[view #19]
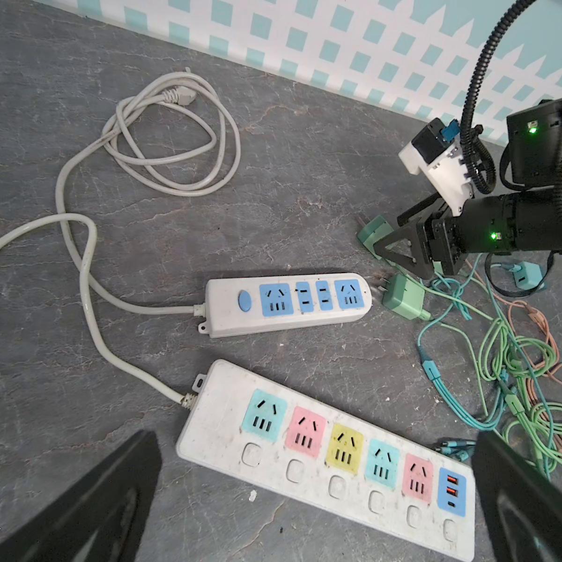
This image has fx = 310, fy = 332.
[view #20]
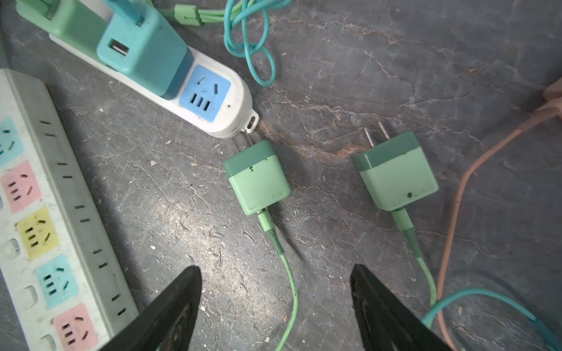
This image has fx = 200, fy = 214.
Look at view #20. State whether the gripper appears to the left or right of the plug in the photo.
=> right
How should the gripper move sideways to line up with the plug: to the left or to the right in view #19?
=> right
